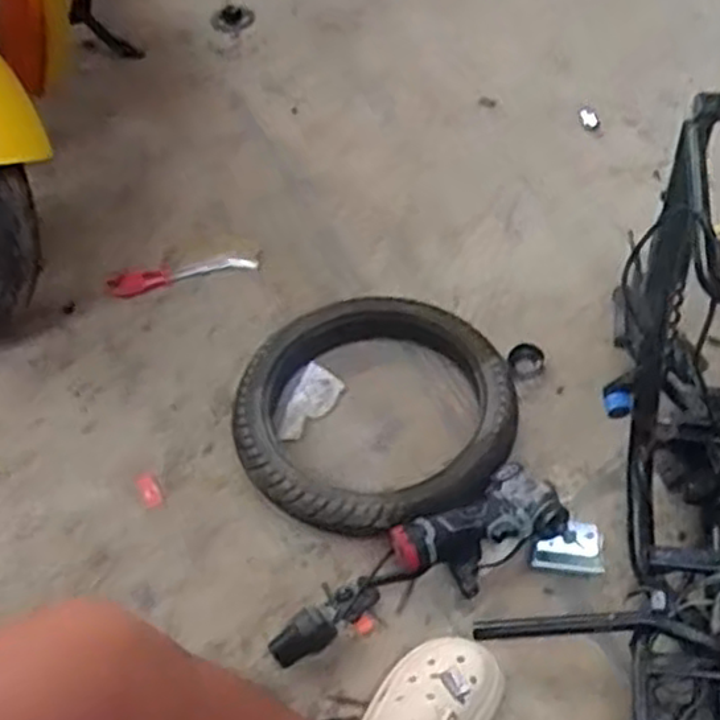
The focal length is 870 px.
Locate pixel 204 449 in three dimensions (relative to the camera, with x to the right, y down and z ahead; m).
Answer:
(-0.209, 0.123, 1.193)

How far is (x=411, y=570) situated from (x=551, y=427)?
0.961 ft

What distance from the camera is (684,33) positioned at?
1.725m

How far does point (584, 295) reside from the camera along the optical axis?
4.168ft

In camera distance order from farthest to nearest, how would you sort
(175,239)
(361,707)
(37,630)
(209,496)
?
(175,239) → (209,496) → (361,707) → (37,630)

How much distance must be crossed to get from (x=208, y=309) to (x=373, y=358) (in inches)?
10.58

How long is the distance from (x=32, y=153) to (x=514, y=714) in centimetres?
86.8

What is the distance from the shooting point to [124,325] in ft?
4.296

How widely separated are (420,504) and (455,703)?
248 millimetres

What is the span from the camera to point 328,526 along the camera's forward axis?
1.078 meters

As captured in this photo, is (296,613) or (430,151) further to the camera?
(430,151)

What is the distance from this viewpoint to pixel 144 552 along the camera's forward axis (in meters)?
1.110

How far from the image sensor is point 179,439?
117.2cm

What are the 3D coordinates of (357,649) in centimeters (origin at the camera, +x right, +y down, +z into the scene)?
(-0.4, 33.7, 98.9)

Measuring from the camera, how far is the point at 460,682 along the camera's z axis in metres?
0.884

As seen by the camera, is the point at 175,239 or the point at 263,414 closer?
the point at 263,414

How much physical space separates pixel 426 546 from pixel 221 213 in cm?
67.6

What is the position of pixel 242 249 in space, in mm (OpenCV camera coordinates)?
(-175, -164, 1377)

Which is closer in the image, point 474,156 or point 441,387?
point 441,387

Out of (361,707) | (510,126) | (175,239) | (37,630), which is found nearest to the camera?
(37,630)

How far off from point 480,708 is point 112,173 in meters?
1.157

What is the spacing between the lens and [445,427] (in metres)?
1.198

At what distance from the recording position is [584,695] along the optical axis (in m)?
0.954
